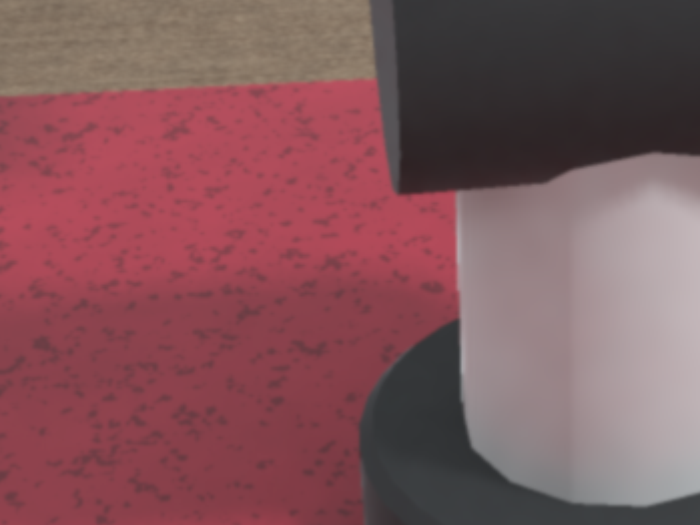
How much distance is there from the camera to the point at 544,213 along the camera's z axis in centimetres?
45.8

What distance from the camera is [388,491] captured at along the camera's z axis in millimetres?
509

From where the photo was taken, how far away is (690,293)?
46.5 centimetres

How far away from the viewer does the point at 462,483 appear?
507 mm

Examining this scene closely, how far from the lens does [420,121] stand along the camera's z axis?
424 millimetres

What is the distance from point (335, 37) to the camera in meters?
2.80

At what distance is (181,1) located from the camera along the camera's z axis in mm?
2946

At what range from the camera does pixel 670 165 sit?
0.45 m

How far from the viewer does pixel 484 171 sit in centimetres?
44.4
